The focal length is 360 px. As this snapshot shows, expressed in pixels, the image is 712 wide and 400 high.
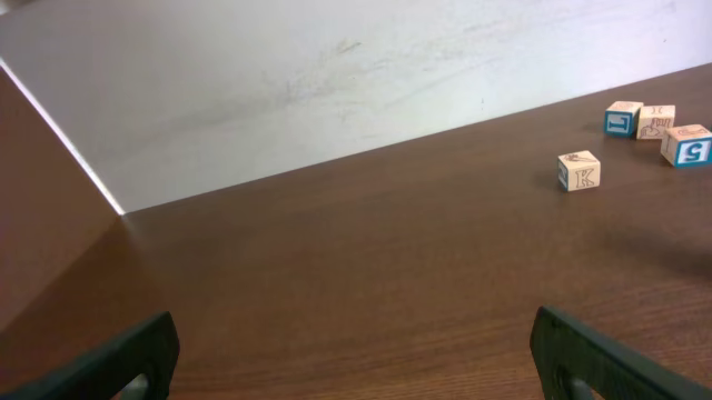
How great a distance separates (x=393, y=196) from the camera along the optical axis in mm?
476

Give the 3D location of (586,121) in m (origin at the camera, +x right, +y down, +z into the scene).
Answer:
(0.319, -0.111, 0.497)

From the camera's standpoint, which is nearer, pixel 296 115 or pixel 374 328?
pixel 374 328

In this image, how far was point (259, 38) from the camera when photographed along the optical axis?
1.766 ft

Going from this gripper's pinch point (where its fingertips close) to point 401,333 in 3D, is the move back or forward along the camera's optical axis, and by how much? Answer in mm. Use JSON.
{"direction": "forward", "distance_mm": 198}

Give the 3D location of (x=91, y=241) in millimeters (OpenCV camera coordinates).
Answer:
(-477, 73, 644)

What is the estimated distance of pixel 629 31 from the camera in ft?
1.70

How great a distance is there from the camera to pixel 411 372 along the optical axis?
10.35 inches

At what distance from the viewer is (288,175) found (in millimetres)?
640

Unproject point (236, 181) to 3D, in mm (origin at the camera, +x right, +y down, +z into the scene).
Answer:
(-222, -36, 667)

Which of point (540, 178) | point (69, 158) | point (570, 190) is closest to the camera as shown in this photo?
point (570, 190)

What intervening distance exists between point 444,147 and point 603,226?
266 millimetres

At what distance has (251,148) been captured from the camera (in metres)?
0.63

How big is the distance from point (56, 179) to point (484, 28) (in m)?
0.74

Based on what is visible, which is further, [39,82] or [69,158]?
[69,158]

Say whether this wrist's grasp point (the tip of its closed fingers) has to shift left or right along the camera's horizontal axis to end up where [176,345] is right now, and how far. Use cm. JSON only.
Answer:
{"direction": "left", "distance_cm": 4.6}

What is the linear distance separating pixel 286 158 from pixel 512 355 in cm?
48.8

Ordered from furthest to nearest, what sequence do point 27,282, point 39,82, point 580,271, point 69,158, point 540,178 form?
point 69,158
point 39,82
point 27,282
point 540,178
point 580,271

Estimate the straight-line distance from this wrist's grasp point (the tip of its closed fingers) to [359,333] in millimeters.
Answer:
224

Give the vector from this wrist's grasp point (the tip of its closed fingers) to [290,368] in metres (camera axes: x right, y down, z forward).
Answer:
(-0.053, 0.104, 0.200)

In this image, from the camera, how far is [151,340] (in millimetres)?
82

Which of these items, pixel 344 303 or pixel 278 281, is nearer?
pixel 344 303

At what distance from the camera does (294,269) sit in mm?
407

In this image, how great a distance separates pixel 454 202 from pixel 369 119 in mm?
239

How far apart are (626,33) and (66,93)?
0.89 meters

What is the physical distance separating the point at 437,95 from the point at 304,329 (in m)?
0.42

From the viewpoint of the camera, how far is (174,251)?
522 millimetres
